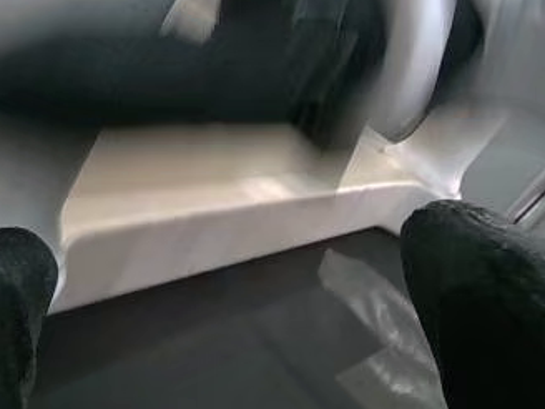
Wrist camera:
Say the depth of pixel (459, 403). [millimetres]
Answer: 86 millimetres
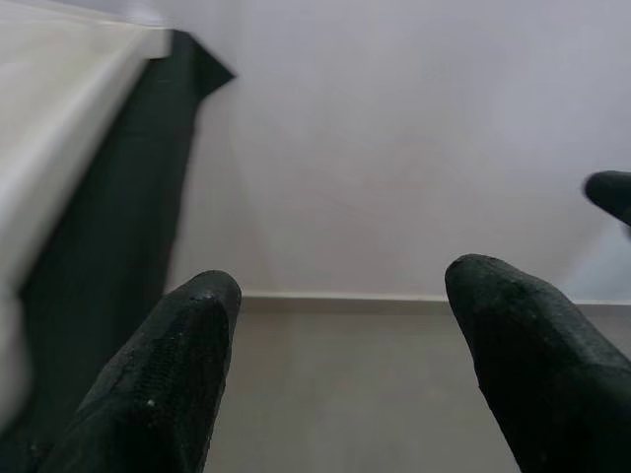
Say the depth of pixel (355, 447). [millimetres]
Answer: 814 millimetres
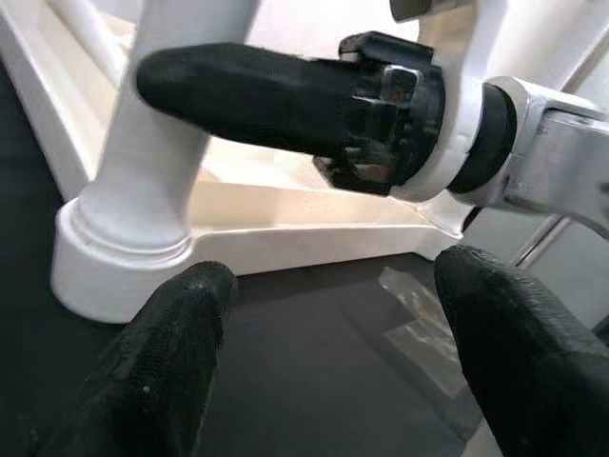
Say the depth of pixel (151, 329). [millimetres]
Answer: 68 millimetres
